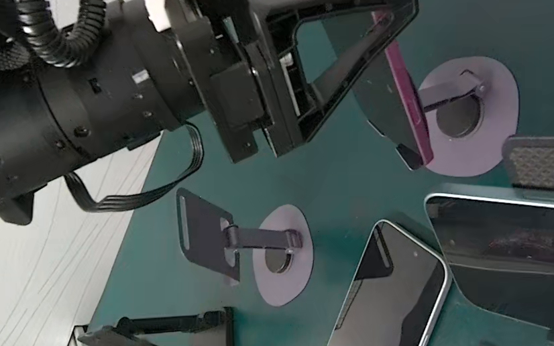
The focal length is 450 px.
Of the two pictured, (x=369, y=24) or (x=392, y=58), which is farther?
(x=392, y=58)

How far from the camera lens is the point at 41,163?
191 mm

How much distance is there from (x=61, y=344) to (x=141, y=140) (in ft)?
2.40

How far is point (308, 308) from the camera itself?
40.6 centimetres

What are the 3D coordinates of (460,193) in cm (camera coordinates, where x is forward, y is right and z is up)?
(18.6, 7.7, -0.7)

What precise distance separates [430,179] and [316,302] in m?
0.14

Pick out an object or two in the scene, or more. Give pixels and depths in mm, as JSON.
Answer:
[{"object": "lilac stand", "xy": [469, 122], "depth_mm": 307}]

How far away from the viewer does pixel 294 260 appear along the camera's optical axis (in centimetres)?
42.8

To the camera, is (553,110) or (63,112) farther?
(553,110)

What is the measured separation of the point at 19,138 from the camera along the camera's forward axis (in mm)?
183

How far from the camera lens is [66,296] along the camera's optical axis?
77.9 cm

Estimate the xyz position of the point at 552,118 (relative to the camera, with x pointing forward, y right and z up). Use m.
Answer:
(0.270, 0.173, 0.033)

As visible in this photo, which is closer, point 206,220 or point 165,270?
point 206,220

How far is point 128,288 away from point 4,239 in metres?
0.19

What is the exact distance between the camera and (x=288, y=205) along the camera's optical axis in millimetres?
448

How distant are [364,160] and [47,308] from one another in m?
0.62

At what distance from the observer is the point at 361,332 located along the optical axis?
35.1cm

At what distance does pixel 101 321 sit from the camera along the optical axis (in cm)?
73.6
